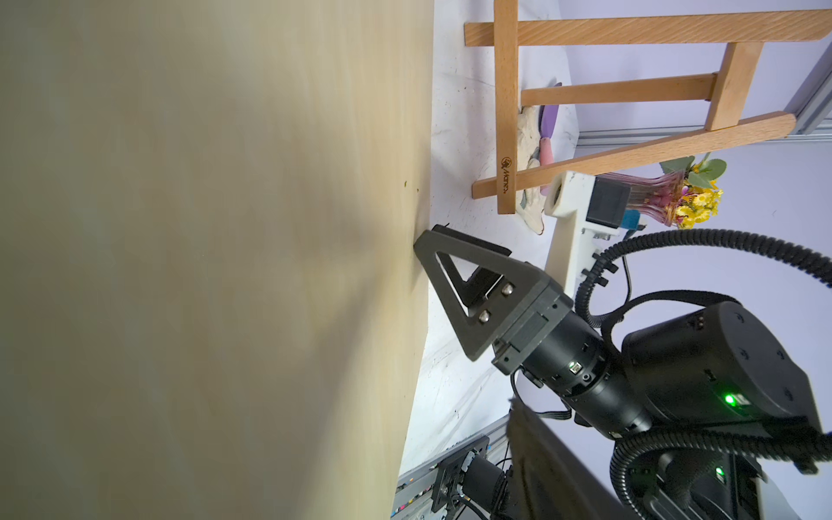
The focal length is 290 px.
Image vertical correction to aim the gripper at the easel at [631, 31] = Up
